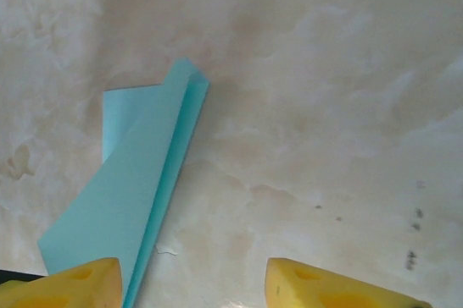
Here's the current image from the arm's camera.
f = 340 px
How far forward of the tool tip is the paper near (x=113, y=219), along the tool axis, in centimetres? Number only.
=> 9.1
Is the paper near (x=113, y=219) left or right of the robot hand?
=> left
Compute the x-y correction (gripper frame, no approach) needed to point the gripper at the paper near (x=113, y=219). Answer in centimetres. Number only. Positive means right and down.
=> [-4.7, 5.1]
